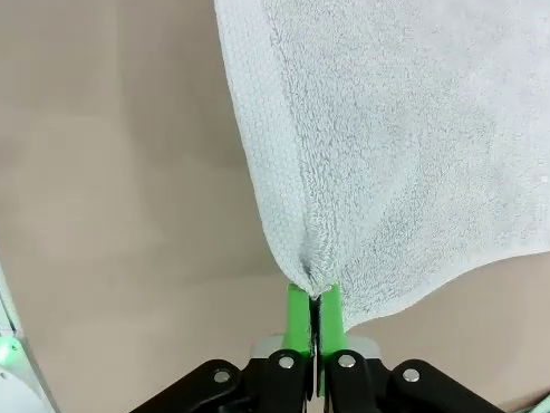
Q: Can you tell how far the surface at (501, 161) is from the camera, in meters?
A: 0.221 meters
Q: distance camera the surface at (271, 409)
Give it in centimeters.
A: 8.5 centimeters
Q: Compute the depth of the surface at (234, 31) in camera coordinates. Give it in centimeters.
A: 17.0 centimeters
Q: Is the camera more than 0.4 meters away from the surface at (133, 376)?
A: No
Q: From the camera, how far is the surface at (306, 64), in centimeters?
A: 18.0 centimeters
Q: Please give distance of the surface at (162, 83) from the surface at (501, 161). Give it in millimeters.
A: 203 millimeters
